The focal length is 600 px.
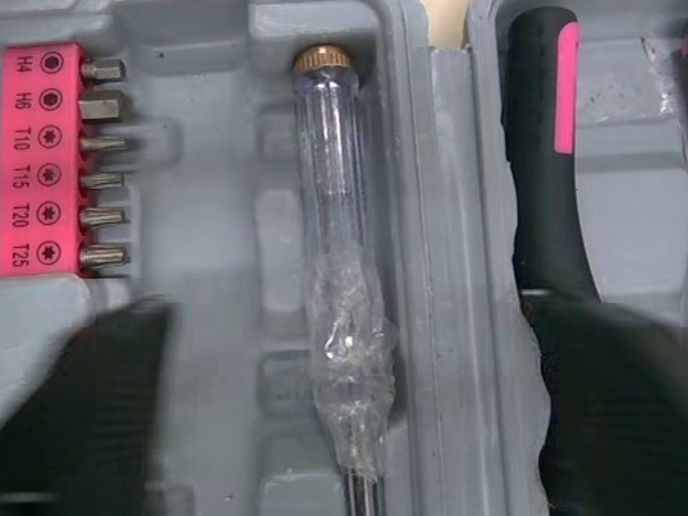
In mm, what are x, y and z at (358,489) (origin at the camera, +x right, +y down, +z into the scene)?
(2, 43, 111)

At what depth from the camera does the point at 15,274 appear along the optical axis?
0.109 meters

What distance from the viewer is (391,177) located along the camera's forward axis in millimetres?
116

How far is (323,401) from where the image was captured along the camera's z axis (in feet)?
0.376

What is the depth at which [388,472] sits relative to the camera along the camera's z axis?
0.111 meters

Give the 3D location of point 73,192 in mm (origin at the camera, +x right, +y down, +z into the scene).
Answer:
(-52, -13, 112)

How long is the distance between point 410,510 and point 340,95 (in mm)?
80

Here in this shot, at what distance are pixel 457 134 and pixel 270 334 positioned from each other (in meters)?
0.053

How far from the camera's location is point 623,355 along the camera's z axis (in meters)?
0.081

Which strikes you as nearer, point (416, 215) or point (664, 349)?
point (664, 349)

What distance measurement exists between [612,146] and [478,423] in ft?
0.205

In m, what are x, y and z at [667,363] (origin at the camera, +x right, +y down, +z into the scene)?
(0.039, 0.013, 0.076)

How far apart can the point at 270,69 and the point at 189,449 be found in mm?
78

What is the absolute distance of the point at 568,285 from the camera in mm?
115

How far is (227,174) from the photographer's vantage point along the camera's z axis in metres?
0.121

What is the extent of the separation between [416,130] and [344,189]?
0.018 meters

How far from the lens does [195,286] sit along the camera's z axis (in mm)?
117

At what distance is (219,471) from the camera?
4.47 inches

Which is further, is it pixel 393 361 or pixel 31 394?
pixel 393 361

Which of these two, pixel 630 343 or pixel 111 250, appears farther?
pixel 111 250
